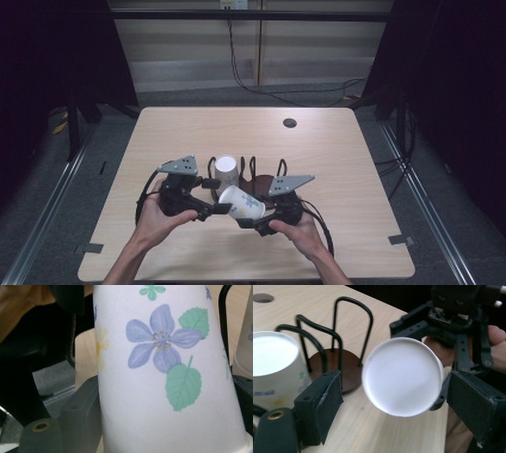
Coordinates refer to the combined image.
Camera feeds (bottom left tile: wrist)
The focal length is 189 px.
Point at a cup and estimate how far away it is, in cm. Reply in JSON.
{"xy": [164, 378], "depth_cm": 5.3}
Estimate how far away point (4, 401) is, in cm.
40.4
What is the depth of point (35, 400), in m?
0.45
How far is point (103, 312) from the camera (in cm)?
6.4
